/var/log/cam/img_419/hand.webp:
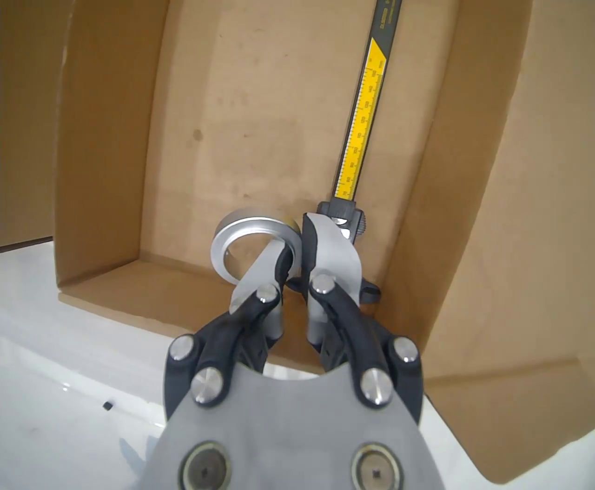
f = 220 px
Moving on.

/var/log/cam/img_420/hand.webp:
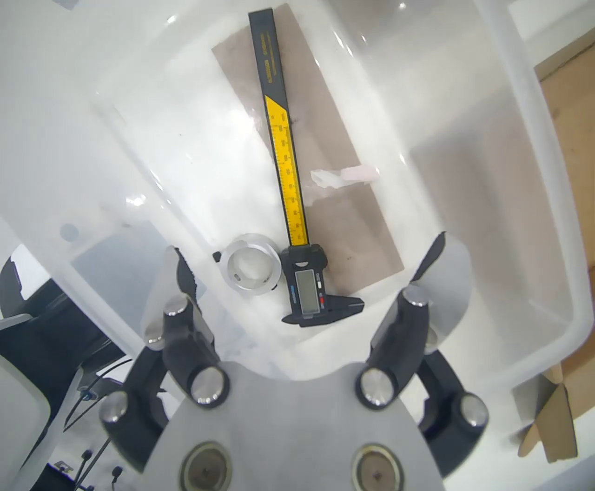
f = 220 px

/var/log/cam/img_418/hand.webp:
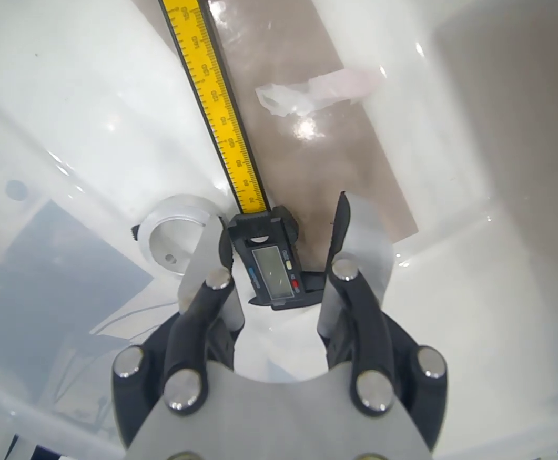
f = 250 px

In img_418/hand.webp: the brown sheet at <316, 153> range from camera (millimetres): 119
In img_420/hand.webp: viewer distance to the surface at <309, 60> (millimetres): 146
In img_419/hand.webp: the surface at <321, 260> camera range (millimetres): 98
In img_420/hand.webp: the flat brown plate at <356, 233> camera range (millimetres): 181
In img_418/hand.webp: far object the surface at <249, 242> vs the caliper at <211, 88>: surface at <249, 242>
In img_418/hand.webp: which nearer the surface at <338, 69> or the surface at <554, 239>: surface at <338, 69>
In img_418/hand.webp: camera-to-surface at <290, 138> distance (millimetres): 115
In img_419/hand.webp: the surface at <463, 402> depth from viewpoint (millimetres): 114
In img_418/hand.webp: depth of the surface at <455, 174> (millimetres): 122
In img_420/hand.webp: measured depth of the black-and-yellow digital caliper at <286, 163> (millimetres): 158
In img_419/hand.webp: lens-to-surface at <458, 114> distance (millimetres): 119
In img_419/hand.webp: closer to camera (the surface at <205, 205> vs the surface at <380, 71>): surface at <380, 71>
